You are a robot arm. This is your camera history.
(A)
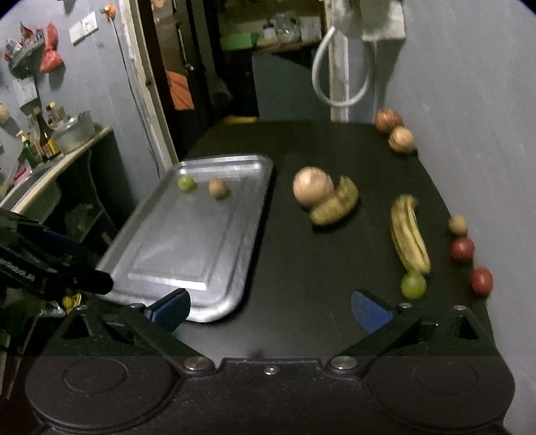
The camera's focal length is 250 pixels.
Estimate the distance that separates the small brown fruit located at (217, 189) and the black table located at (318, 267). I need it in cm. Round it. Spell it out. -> Nineteen centimetres
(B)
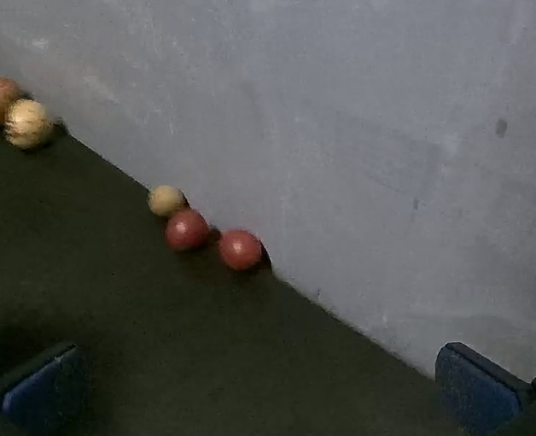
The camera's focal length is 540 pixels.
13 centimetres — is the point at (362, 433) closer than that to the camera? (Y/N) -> N
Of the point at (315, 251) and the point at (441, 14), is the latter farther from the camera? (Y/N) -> N
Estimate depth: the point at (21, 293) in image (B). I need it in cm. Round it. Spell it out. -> Thirty-nine centimetres
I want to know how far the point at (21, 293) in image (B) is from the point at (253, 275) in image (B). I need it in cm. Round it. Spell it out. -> Eighteen centimetres
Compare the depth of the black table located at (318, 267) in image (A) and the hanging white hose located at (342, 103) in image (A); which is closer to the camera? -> The black table
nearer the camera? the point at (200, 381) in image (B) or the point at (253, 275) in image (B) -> The point at (200, 381) in image (B)
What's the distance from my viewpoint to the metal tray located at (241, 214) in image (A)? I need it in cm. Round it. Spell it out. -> Thirty-four centimetres
